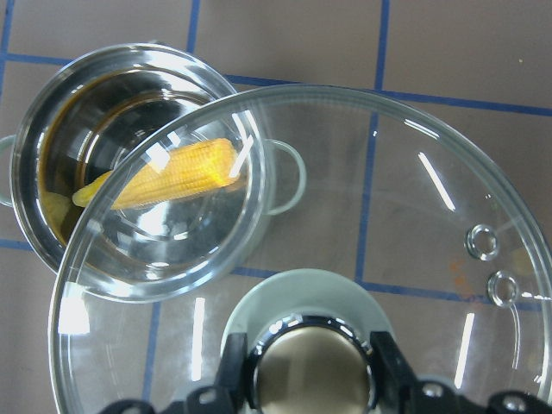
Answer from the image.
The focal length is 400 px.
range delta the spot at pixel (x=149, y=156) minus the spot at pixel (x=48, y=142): -181 millimetres
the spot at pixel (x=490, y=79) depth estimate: 491 millimetres
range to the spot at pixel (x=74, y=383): 194 millimetres
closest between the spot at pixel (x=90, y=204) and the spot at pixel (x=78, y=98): The spot at pixel (x=90, y=204)
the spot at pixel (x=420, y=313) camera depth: 440 millimetres
